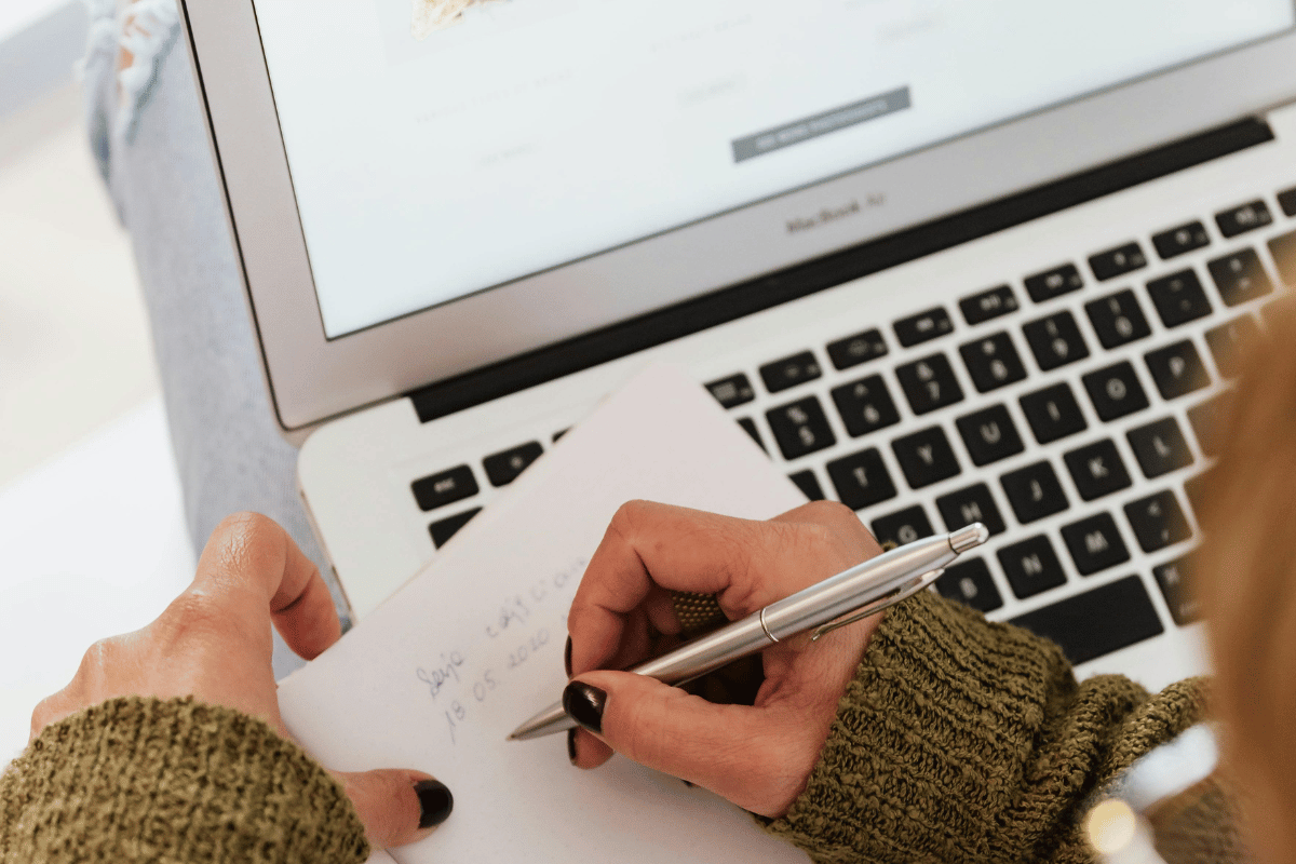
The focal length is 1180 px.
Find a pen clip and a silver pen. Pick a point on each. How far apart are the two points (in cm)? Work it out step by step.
Pen clip: at (880, 603), depth ≈ 27.2 cm
Silver pen: at (796, 616), depth ≈ 26.8 cm
Gap in the image plane ≈ 2.0 cm
Depth gap = 27.2 - 26.8 = 0.4 cm
Distance = √(gap in the image plane² + depth gap²) = √(2.0² + 0.4²) = 2.0 cm
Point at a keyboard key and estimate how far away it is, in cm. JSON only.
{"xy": [1096, 621], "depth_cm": 33.7}
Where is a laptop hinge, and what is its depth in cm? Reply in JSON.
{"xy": [824, 273], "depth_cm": 36.5}
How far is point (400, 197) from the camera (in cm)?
32.2
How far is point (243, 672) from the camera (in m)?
0.271
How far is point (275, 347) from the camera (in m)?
0.330
